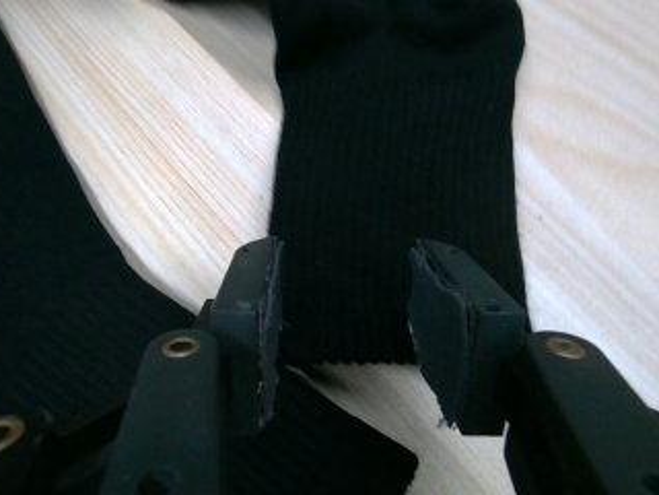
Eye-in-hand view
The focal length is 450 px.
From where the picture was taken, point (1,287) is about 0.13 m away.
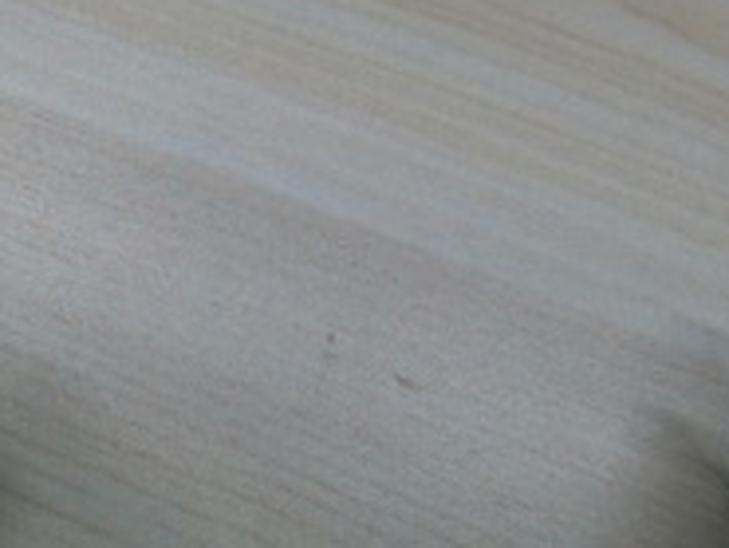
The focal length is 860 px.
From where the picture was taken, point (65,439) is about 0.10 m away.
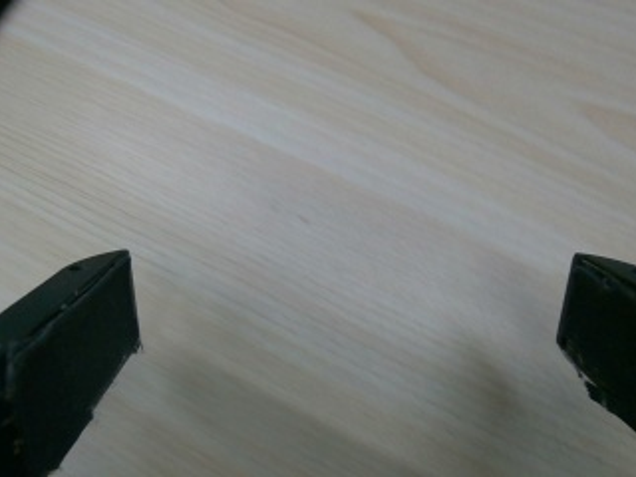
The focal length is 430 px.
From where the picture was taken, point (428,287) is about 0.12 m away.
